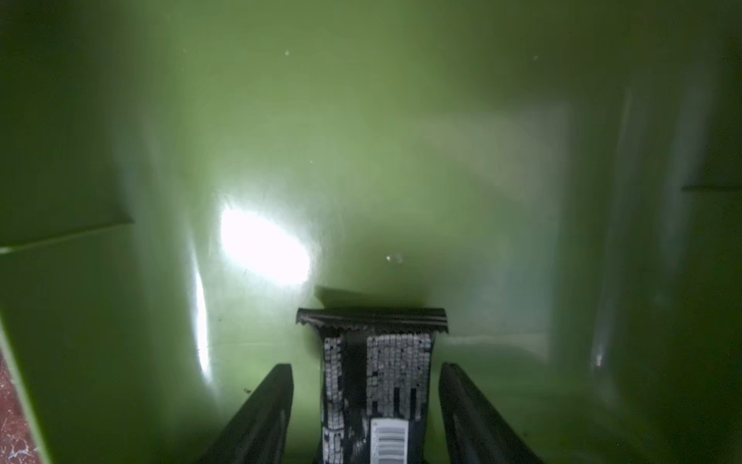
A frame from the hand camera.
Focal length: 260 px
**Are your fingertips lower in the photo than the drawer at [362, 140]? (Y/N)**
Y

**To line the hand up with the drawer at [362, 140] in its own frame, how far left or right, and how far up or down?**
left by 2 mm; up by 72 mm

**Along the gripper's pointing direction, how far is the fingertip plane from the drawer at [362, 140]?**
35 mm

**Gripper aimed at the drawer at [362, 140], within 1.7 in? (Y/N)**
N

